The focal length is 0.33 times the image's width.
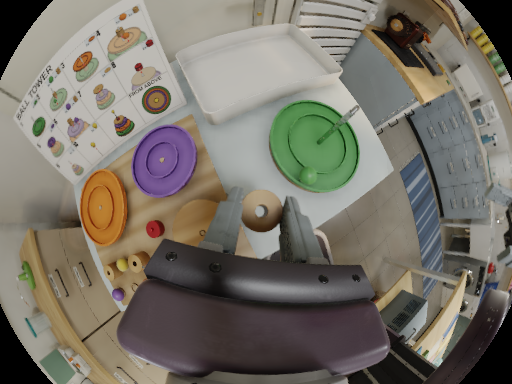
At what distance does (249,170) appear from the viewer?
0.330 m

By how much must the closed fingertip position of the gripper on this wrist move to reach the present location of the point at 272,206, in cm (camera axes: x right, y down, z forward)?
(0.9, 0.1, -0.7)

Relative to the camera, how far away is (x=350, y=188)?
1.117ft

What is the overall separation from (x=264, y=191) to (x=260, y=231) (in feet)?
0.115

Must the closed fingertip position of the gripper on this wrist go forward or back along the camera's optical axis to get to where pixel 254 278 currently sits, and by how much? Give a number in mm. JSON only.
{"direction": "back", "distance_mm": 97}

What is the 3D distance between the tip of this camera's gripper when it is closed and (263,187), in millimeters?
176

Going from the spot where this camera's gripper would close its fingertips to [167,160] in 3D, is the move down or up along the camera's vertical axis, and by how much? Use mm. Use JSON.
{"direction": "up", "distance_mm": 73}

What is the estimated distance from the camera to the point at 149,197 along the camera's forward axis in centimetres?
30.3

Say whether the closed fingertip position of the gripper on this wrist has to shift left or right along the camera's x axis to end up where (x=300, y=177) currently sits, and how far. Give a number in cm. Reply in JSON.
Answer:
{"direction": "right", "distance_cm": 7.5}

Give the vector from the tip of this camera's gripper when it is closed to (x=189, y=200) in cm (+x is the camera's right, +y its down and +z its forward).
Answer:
(-13.4, 0.5, 15.5)

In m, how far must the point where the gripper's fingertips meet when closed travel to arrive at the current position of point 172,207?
0.229

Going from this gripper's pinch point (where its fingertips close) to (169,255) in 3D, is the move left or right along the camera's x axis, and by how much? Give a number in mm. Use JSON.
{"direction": "left", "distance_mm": 39}

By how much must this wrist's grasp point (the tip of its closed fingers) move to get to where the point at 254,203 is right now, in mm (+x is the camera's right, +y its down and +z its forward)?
(-7, -2, -7)

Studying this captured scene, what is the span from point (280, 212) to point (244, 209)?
0.103ft

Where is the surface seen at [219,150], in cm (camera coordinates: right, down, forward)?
(-7.4, -8.4, 33.0)

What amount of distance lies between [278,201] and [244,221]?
3.4 cm

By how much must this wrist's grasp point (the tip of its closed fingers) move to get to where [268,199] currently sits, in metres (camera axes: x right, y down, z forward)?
(0.005, -0.005, -0.006)

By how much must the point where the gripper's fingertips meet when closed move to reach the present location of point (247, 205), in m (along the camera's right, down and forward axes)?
(-0.013, 0.000, -0.008)

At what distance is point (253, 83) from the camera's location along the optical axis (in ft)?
1.138

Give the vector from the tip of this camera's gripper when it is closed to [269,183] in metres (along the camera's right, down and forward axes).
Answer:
(0.021, -0.028, 0.177)
